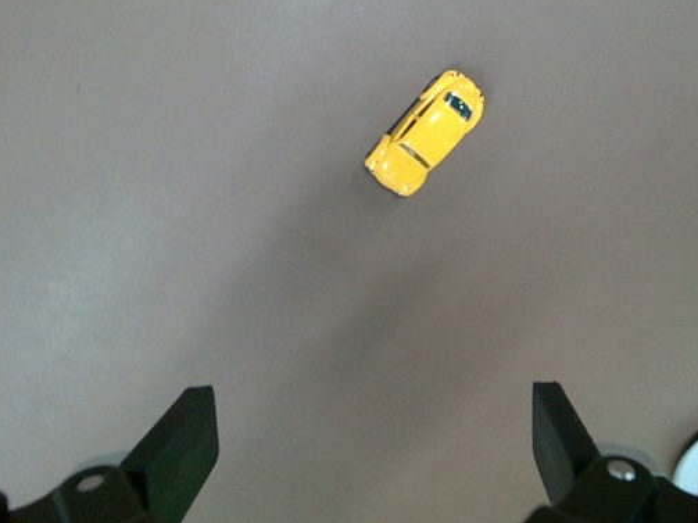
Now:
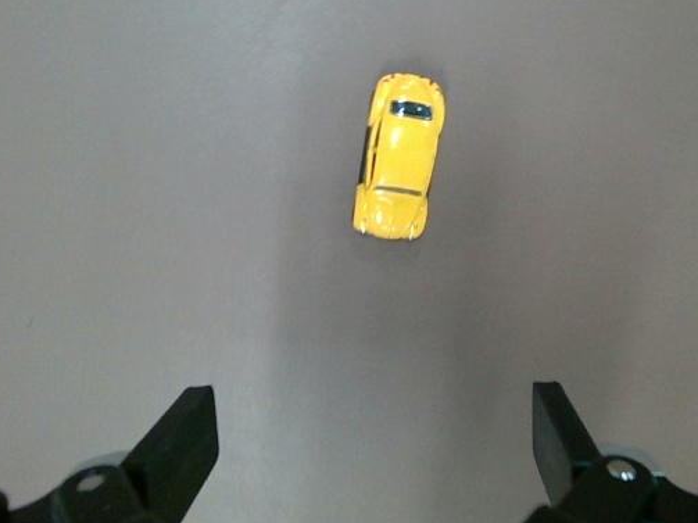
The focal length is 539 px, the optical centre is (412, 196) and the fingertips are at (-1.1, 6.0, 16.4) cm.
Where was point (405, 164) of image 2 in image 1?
[431, 140]
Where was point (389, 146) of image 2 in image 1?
[428, 121]
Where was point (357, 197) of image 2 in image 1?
[380, 142]
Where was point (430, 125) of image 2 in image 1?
[464, 124]
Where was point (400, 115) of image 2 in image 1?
[447, 104]
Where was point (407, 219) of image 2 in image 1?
[405, 180]
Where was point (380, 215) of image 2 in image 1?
[388, 165]
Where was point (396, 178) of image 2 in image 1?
[419, 146]
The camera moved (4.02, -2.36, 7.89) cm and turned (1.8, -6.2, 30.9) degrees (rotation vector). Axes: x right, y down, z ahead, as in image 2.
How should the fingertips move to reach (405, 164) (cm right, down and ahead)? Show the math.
Match in image 1: (431, 140)
Lens distortion: small
Without the rotation = (431, 140) rotated by (-1.8, 6.2, -30.9) degrees = (460, 139)
Shift in x = 460 - 405 = 55 px
Pixels from centre = 460 - 412 = 48 px
Depth = (focal length × move right - pixels from centre × move ahead) / shift = (539 × 4.02 - 48 × 7.89) / 55 = (2166.78 - 378.72) / 55 = 1788.06 / 55 = 32.5 cm
Right of the camera = (x - centre x) × depth / focal length = (405 - 412) × 32.5 / 539 = -0.4 cm
Down from the camera = (y - centre y) × depth / focal length = (164 - 196) × 32.5 / 539 = -1.9 cm
Offset = (right, down, depth) - fingertips = (-0.4, -1.9, 32.5) - (-1.1, 6.0, 16.4) = (0.7, -7.9, 16.1) cm
Between the fingers? no
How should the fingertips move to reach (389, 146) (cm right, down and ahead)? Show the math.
Match in image 1: (428, 121)
Lens distortion: small
Without the rotation = (428, 121) rotated by (-1.8, 6.2, -30.9) degrees = (447, 124)
Shift in x = 447 - 389 = 58 px
Pixels from centre = 447 - 412 = 35 px
Depth = (focal length × move right - pixels from centre × move ahead) / shift = (539 × 4.02 - 35 × 7.89) / 58 = (2166.78 - 276.15) / 58 = 1890.63 / 58 = 32.6 cm
Right of the camera = (x - centre x) × depth / focal length = (389 - 412) × 32.6 / 539 = -1.4 cm
Down from the camera = (y - centre y) × depth / focal length = (146 - 196) × 32.6 / 539 = -3.0 cm
Offset = (right, down, depth) - fingertips = (-1.4, -3.0, 32.6) - (-1.1, 6.0, 16.4) = (-0.3, -9.0, 16.2) cm
Between the fingers? no
